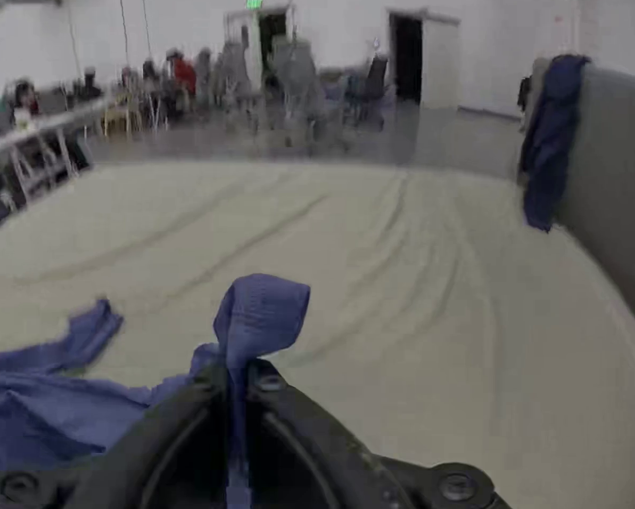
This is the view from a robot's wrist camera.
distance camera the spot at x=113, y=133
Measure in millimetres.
4266 mm.
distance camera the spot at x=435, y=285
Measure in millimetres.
584 mm.
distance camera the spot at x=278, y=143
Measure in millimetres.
3196 mm.
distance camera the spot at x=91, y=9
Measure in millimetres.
4405 mm.
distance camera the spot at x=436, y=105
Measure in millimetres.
6257 mm.
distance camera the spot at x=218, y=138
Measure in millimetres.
3503 mm.
